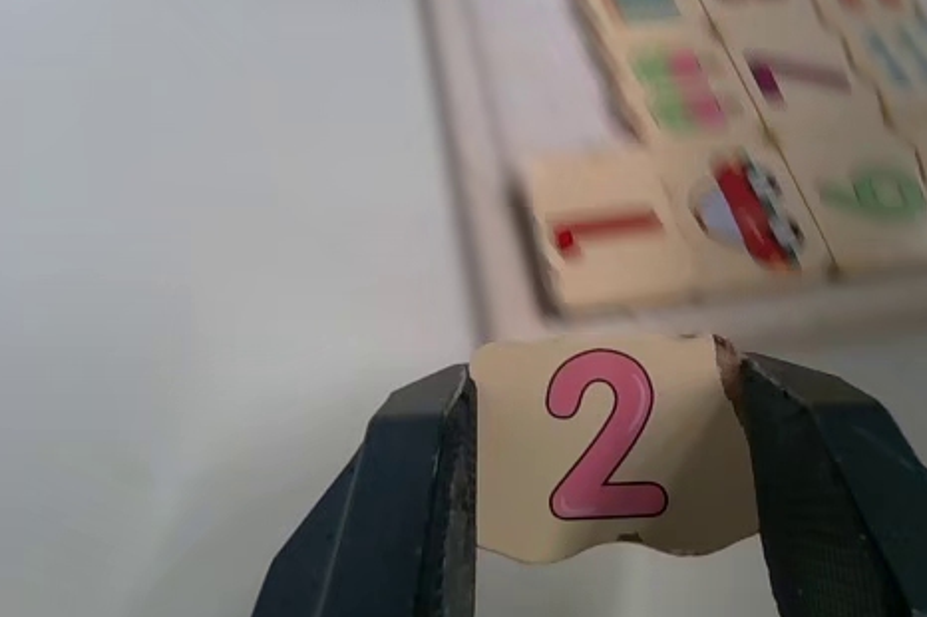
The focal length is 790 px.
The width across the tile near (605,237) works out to 2.7 centimeters.
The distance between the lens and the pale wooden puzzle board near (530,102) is 17.3 centimeters.
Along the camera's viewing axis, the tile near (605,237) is 14.8 centimeters out.
